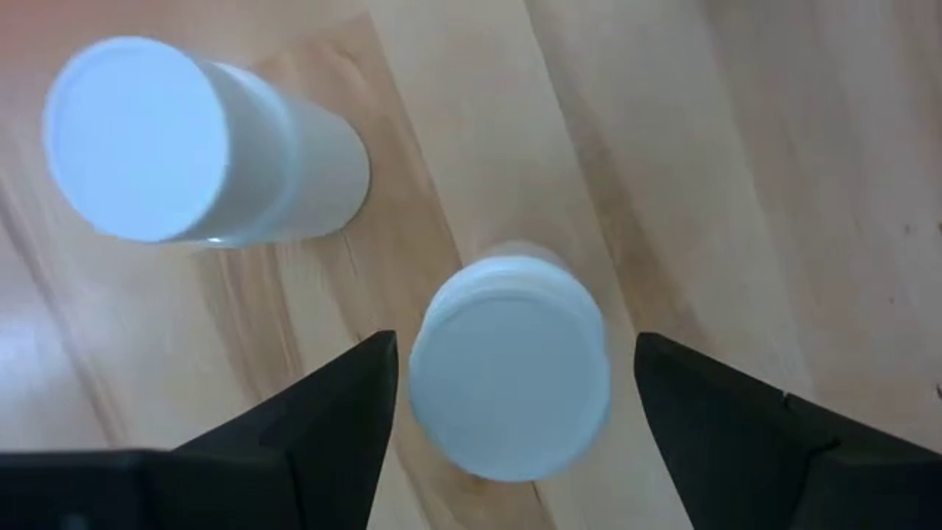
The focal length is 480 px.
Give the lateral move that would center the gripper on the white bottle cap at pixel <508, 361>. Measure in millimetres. Something like 4 mm to the left.
